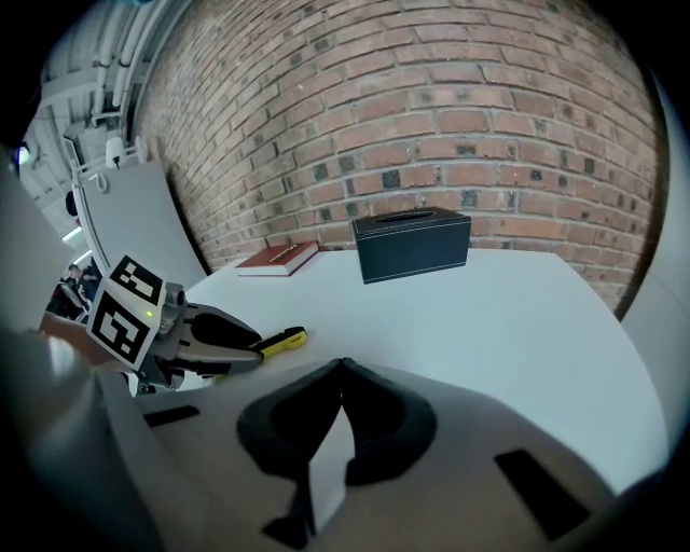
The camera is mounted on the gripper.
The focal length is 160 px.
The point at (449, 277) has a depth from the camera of 25.4 centimetres.
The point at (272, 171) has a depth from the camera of 42.6 centimetres.
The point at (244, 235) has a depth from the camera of 62.5 centimetres.
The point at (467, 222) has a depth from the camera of 22.7 centimetres.
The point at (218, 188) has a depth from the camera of 53.4 centimetres.
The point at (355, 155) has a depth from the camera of 33.3 centimetres.
